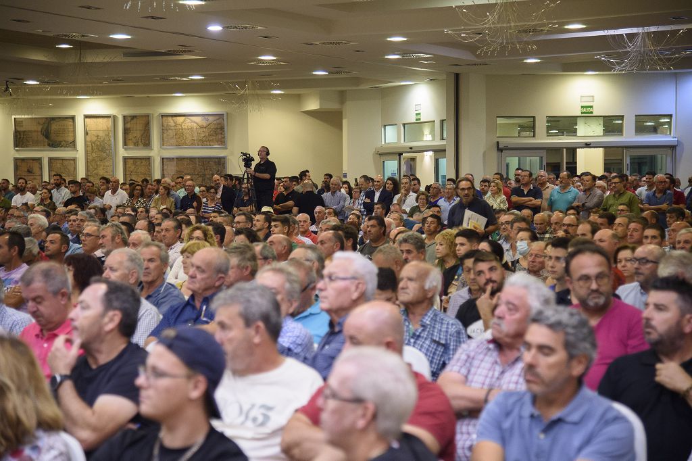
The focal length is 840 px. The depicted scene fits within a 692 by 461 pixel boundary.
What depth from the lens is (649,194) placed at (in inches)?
531

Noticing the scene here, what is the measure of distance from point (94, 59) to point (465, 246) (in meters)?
12.5

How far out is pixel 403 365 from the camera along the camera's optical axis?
221 cm

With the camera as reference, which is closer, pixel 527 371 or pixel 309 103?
pixel 527 371

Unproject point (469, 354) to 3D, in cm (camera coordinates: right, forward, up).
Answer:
(53, 359, -53)

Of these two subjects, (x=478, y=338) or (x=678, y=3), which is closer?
(x=478, y=338)

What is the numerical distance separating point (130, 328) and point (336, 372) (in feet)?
5.08

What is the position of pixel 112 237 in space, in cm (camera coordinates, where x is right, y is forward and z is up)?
(-231, 825, -7)

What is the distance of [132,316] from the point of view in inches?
135

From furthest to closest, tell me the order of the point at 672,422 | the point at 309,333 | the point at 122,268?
the point at 122,268 → the point at 309,333 → the point at 672,422

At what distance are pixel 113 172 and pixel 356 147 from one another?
6.88 metres

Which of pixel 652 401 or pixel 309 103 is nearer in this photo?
pixel 652 401

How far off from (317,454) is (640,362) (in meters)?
1.43

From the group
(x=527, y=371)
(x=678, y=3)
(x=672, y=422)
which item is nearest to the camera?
(x=527, y=371)

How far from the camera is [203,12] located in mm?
11445

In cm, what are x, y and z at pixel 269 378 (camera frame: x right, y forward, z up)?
(-29, 318, -56)

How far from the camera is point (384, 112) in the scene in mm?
22031

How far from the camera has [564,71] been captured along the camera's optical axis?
734 inches

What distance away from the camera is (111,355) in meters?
3.32

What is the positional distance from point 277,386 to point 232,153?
65.5 ft

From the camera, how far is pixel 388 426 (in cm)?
208

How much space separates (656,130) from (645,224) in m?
12.1

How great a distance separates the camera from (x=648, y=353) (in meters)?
3.44
